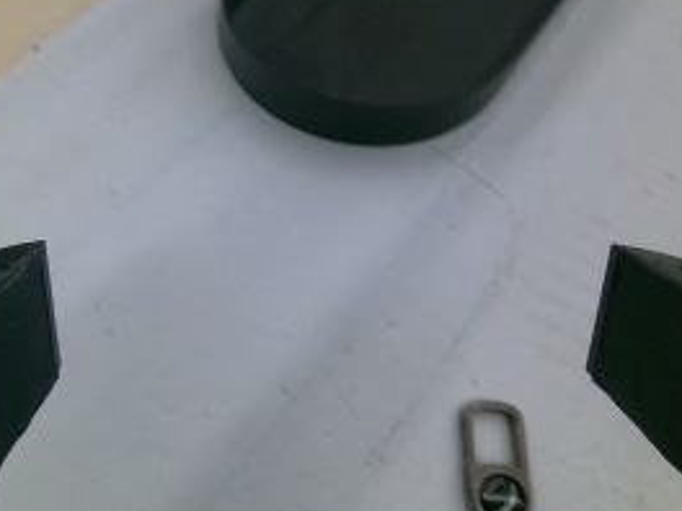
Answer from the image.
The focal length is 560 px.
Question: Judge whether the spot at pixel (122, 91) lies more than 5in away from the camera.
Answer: yes

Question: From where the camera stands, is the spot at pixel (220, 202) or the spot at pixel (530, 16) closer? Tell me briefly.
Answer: That would be the spot at pixel (220, 202).

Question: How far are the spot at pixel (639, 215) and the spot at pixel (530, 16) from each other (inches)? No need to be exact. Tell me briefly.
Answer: Approximately 5in.

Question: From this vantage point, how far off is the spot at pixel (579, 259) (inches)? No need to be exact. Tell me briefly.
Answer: 10in.

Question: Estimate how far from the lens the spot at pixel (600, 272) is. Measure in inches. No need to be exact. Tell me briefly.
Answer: Roughly 10in from the viewpoint.

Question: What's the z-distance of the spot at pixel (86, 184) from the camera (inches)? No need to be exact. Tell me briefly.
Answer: Around 9in.

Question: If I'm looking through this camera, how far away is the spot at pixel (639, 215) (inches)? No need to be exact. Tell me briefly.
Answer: The camera is 10in from the spot at pixel (639, 215).

